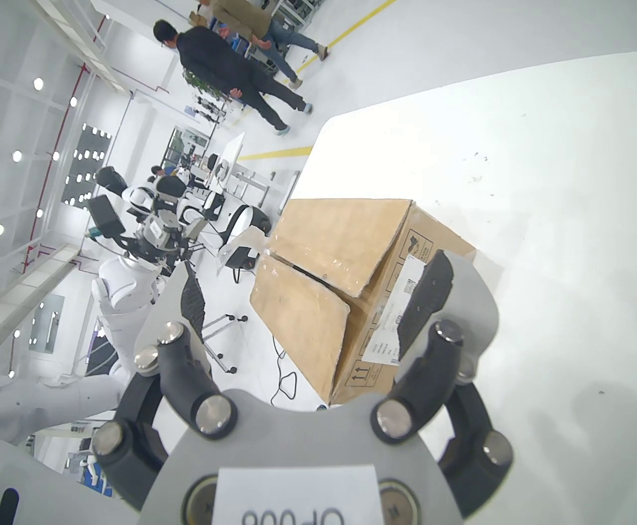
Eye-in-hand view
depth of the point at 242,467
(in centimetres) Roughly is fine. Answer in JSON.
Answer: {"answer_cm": 5}
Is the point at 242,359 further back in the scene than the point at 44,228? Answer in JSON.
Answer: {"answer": false}
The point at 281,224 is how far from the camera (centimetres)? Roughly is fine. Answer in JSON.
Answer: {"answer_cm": 49}
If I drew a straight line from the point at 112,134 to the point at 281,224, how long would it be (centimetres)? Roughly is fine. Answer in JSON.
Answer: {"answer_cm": 760}
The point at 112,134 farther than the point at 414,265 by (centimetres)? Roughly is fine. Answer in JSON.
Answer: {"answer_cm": 540}
